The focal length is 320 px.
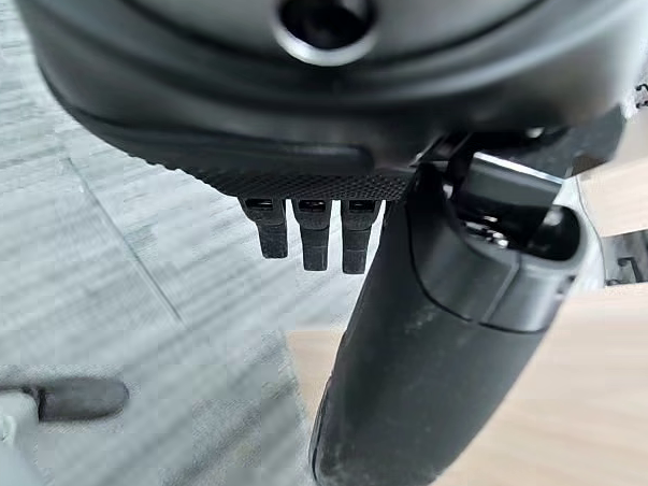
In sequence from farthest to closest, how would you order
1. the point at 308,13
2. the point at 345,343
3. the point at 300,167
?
the point at 345,343, the point at 300,167, the point at 308,13

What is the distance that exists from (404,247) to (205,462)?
0.693 metres

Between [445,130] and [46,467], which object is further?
[46,467]

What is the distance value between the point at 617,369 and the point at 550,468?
0.383 feet

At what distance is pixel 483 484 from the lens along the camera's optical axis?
1.058 feet

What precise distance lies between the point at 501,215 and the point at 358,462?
7.6cm

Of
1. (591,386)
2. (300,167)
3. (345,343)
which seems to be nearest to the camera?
(300,167)

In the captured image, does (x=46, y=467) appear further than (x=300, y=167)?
Yes

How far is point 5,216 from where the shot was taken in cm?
52.3

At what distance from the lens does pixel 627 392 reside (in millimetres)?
217

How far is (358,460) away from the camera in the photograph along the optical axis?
0.288 feet

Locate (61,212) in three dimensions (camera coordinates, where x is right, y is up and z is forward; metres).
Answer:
(-0.423, 0.049, 0.560)

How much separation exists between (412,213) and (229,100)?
0.119ft

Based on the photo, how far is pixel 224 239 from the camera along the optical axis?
689 mm

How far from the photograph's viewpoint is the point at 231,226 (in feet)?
2.309

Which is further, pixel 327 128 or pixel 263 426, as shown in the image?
pixel 263 426

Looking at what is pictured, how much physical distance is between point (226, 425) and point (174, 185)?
1.537ft

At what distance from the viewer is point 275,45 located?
4.3cm

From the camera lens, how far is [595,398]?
0.232 m

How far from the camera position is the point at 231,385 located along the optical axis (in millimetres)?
636

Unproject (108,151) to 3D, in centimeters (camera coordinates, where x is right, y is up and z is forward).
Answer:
(-38.1, 16.2, 61.4)

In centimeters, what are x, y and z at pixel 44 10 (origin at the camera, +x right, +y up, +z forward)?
(-3.5, 2.9, 4.4)

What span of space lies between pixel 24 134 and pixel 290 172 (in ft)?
2.294
